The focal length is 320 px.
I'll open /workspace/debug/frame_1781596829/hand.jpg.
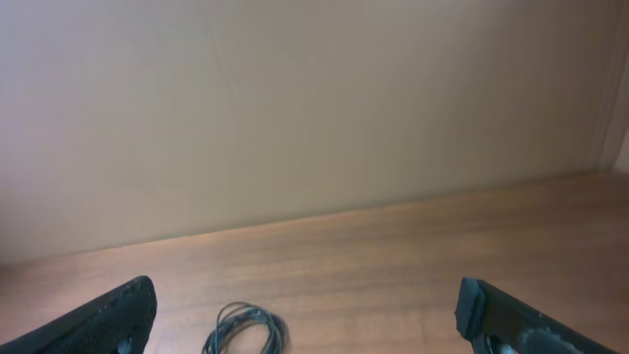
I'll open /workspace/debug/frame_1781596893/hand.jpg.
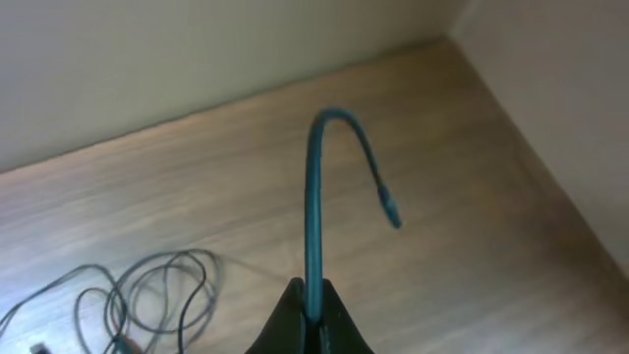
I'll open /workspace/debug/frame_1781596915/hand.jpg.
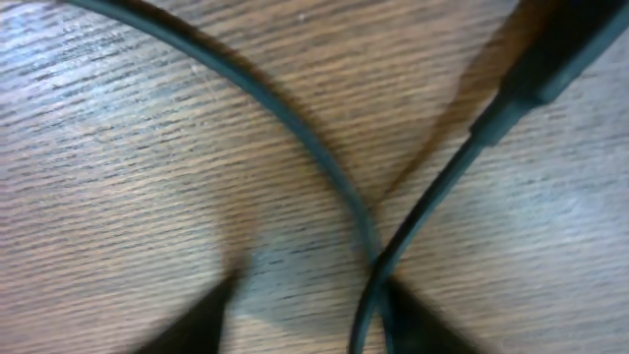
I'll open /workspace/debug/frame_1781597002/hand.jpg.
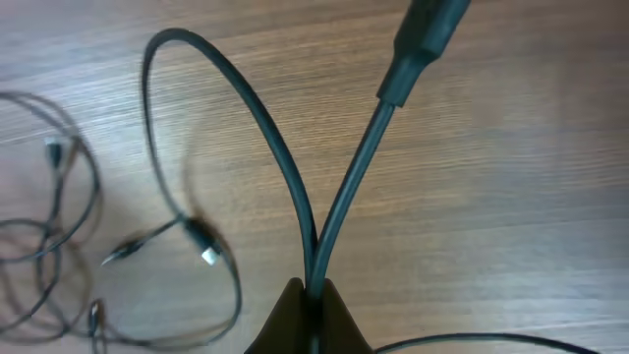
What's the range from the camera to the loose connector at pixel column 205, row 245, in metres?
0.270 m
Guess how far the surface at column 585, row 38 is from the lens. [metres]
0.231 m
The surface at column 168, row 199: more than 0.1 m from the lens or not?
yes
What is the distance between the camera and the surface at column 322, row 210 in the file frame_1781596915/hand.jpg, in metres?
0.083 m
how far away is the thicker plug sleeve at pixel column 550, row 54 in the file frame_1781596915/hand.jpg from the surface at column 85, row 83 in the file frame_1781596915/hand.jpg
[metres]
0.096 m
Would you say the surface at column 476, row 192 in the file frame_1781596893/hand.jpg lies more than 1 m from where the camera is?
no
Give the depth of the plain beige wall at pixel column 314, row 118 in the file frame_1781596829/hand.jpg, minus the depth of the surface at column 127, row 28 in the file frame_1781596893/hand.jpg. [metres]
0.244 m
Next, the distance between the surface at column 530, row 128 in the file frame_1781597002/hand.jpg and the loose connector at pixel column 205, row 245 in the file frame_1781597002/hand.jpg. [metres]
0.277 m
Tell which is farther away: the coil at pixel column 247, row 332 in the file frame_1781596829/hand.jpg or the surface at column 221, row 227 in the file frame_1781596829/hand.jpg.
the surface at column 221, row 227 in the file frame_1781596829/hand.jpg
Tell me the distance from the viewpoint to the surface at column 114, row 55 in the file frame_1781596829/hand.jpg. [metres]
0.616 m
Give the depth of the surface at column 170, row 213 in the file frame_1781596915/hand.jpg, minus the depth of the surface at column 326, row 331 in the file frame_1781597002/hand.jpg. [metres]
0.021 m
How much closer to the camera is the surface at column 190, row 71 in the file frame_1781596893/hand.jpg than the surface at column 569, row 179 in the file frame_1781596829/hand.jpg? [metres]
0.153 m
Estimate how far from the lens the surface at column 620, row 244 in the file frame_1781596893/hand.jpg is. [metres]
0.507 m
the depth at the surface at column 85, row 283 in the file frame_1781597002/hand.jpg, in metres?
0.290 m
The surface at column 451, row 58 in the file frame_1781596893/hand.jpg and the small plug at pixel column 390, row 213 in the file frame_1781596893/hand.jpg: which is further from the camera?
the surface at column 451, row 58 in the file frame_1781596893/hand.jpg
